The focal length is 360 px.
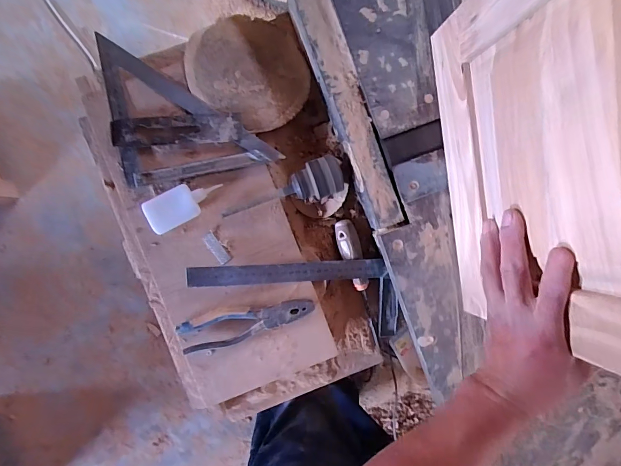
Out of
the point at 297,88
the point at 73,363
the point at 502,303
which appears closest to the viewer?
the point at 502,303

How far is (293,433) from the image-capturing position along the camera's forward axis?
0.603 metres

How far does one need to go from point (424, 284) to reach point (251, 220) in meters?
0.249

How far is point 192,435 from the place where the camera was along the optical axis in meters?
1.238

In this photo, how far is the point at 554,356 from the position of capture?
30.6 cm

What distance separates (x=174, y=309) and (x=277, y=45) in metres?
0.402

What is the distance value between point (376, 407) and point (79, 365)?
1034mm

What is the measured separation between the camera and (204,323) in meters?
0.508

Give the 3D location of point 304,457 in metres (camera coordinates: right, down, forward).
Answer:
(-0.008, 0.337, 0.544)

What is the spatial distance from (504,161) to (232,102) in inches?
13.60

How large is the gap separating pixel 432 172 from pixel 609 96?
22.0 cm

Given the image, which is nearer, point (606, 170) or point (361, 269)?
point (606, 170)

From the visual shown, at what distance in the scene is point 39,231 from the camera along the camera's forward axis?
1.243 meters

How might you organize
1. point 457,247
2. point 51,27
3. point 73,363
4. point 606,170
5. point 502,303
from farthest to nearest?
point 73,363 > point 51,27 > point 457,247 > point 502,303 > point 606,170

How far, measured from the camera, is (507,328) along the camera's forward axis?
33.2 centimetres

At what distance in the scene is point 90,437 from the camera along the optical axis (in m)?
1.347

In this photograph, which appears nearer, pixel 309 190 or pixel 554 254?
pixel 554 254

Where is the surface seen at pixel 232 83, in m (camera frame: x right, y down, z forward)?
(-0.107, -0.205, 0.496)

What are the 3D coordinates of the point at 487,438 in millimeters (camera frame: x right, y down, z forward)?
(154, 180, 316)

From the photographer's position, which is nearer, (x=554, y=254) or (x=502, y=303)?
(x=554, y=254)

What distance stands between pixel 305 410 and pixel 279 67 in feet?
1.909

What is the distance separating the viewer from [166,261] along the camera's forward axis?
50.6 cm

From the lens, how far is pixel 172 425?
49.82 inches
